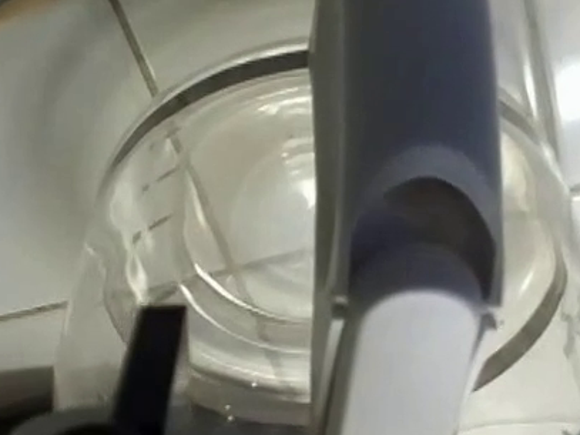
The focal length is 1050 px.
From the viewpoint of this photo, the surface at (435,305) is 163 mm away.
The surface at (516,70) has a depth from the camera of 307 mm.
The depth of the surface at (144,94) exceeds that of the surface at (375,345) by 143 mm.
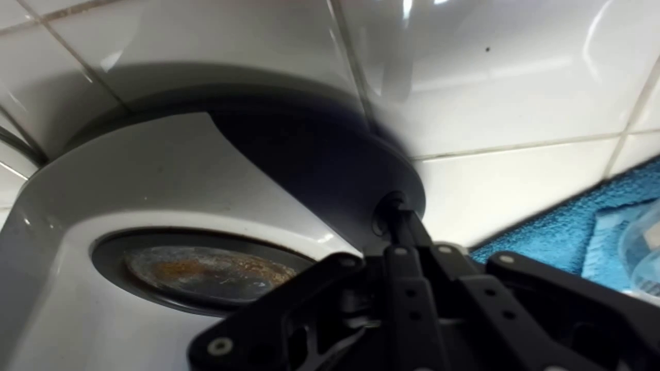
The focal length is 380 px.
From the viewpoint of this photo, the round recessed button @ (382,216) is 164 mm away.
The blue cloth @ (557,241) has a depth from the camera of 233 mm.
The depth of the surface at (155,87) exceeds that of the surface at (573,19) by 41 mm.
